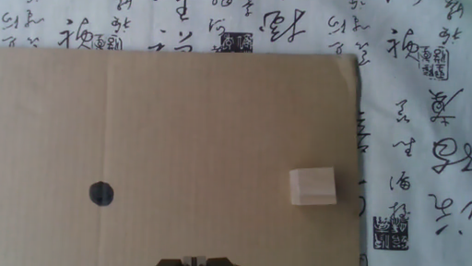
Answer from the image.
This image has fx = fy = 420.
Before I do anything, I need to know how wide the block @ column 311, row 180 is. Round it. Write numbers in words.
three centimetres
